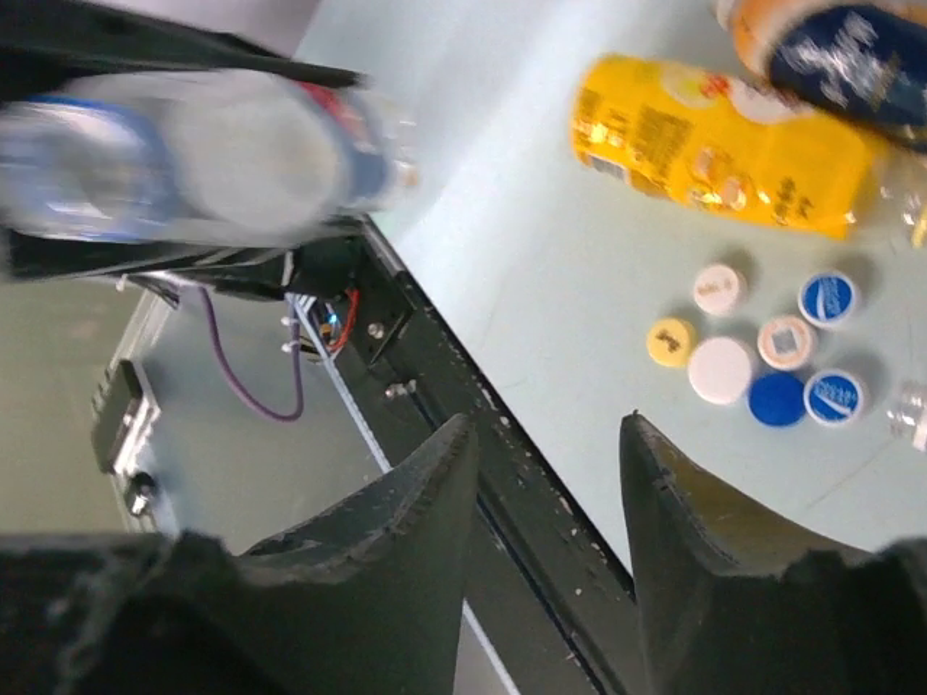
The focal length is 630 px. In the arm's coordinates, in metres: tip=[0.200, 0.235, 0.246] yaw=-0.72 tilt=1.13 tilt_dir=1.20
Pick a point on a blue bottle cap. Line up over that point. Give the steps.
Blue bottle cap: at (777, 391)
Where the gripper would land: (810, 424)
Offset right in the image: about -0.014 m
Offset up in the image: about 0.018 m
Image right, in the arm's axes = (cos(yaw), sin(yaw)) = (cos(-0.72), sin(-0.72)) = (0.752, -0.659)
Image up, in the arm's axes = (-sin(yaw), cos(yaw)) = (0.659, 0.752)
Move = offset right * image right + offset up * image up = -0.014 * (0.752, -0.659) + 0.018 * (0.659, 0.752) = (0.001, 0.023) m
New position = tip + move = (0.200, 0.235) + (0.001, 0.023) = (0.201, 0.258) m
Length of the move = sqrt(0.001^2 + 0.023^2) = 0.023 m
Lined up already (within 0.02 m)? 0.023 >= 0.02, so no
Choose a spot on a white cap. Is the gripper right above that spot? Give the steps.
White cap: at (722, 365)
Where the gripper would land: (810, 424)
Offset right in the image: about -0.044 m
Offset up in the image: about 0.035 m
Image right, in the arm's axes = (cos(yaw), sin(yaw)) = (cos(-0.72), sin(-0.72)) = (0.752, -0.659)
Image up, in the arm's axes = (-sin(yaw), cos(yaw)) = (0.659, 0.752)
Move = offset right * image right + offset up * image up = -0.044 * (0.752, -0.659) + 0.035 * (0.659, 0.752) = (-0.010, 0.055) m
New position = tip + move = (0.200, 0.235) + (-0.010, 0.055) = (0.190, 0.290) m
Length of the move = sqrt((-0.010)^2 + 0.055^2) = 0.056 m
Lined up (within 0.02 m)? 0.056 >= 0.02, so no
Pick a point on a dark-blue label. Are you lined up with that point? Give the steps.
Dark-blue label: at (904, 78)
Where the gripper would land: (810, 424)
Offset right in the image: about 0.064 m
Offset up in the image: about 0.151 m
Image right, in the arm's axes = (cos(yaw), sin(yaw)) = (cos(-0.72), sin(-0.72)) = (0.752, -0.659)
Image up, in the arm's axes = (-sin(yaw), cos(yaw)) = (0.659, 0.752)
Move = offset right * image right + offset up * image up = 0.064 * (0.752, -0.659) + 0.151 * (0.659, 0.752) = (0.148, 0.071) m
New position = tip + move = (0.200, 0.235) + (0.148, 0.071) = (0.348, 0.306) m
Length of the move = sqrt(0.148^2 + 0.071^2) = 0.164 m
Lined up (within 0.02 m)? 0.164 >= 0.02, so no
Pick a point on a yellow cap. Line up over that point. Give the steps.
Yellow cap: at (669, 336)
Where the gripper would land: (810, 424)
Offset right in the image: about -0.075 m
Offset up in the image: about 0.054 m
Image right, in the arm's axes = (cos(yaw), sin(yaw)) = (cos(-0.72), sin(-0.72)) = (0.752, -0.659)
Image up, in the arm's axes = (-sin(yaw), cos(yaw)) = (0.659, 0.752)
Move = offset right * image right + offset up * image up = -0.075 * (0.752, -0.659) + 0.054 * (0.659, 0.752) = (-0.021, 0.090) m
New position = tip + move = (0.200, 0.235) + (-0.021, 0.090) = (0.179, 0.325) m
Length of the move = sqrt((-0.021)^2 + 0.090^2) = 0.092 m
Lined up already (within 0.02 m)? 0.092 >= 0.02, so no
